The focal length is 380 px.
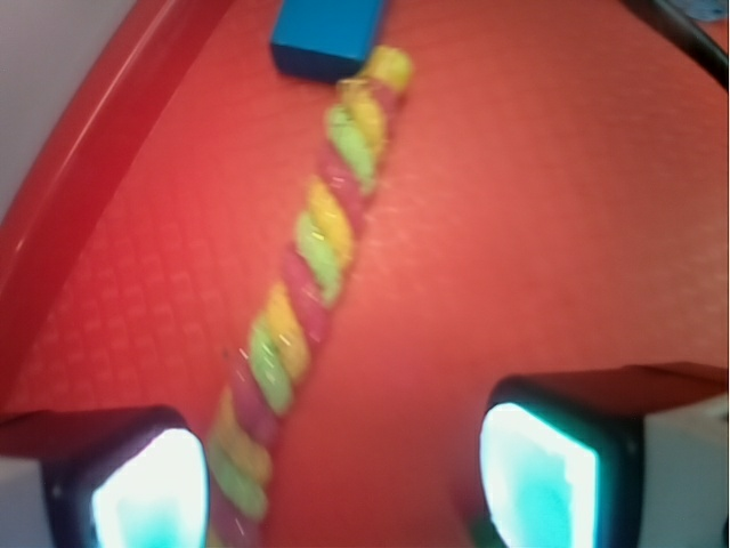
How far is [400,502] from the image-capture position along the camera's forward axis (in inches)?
4.29

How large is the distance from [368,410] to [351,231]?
0.175ft

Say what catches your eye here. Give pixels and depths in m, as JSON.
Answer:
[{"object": "small blue block", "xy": [324, 33], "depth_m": 0.111}]

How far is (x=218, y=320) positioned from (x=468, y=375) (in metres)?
0.08

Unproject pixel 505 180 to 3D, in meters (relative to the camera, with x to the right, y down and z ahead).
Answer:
(0.049, -0.031, 0.115)

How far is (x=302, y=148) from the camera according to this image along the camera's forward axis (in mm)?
119

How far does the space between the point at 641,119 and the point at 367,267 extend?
0.338 feet

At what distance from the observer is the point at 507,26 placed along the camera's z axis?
11.9 cm

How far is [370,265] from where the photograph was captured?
0.375 ft

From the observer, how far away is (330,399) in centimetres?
11.2

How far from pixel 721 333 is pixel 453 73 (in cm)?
12.0

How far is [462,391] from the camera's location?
11.0 cm

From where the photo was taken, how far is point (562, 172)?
115 millimetres

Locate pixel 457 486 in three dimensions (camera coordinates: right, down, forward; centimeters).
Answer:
(3.3, 6.1, 10.9)

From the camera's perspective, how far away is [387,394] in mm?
111
